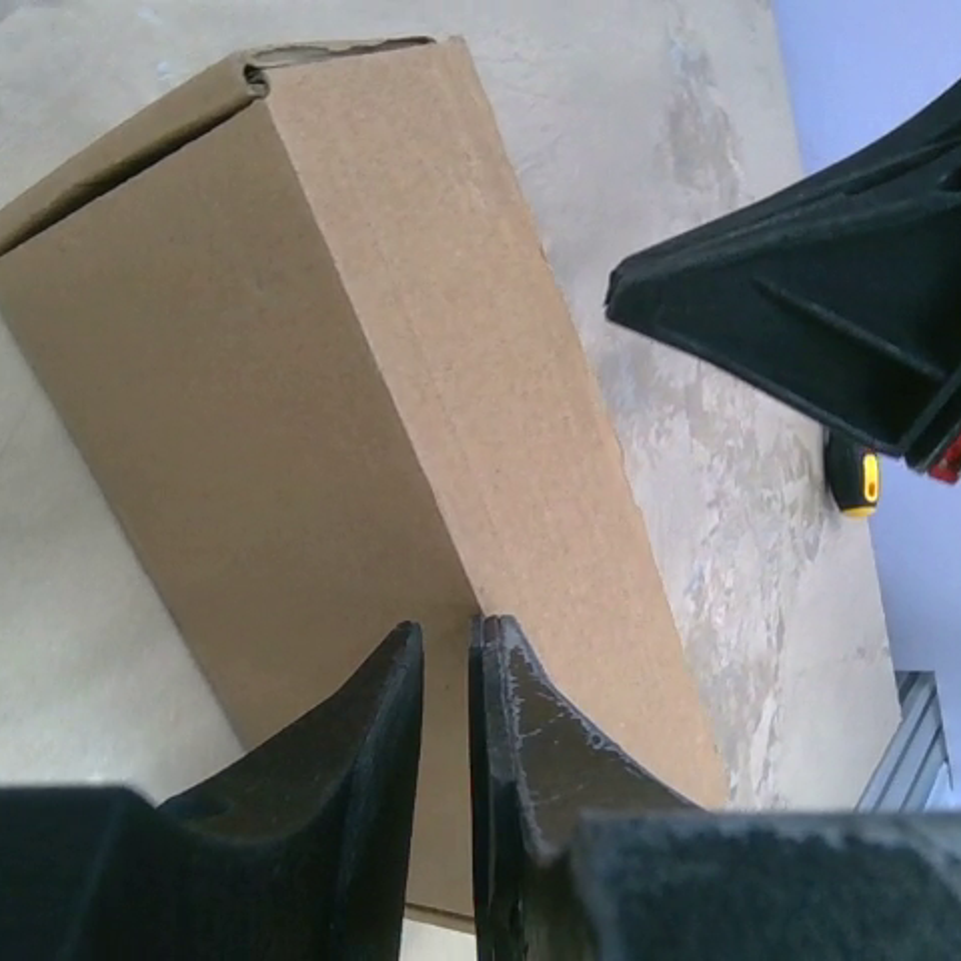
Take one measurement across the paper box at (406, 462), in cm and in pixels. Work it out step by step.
True size ~ 11.1 cm
Opposite edges: (154, 585), (592, 372)
Size in the image = sqrt((592 - 154)**2 + (585 - 372)**2) = 487 px
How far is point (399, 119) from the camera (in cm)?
14.3
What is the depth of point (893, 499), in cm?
63.8
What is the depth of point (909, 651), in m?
0.664
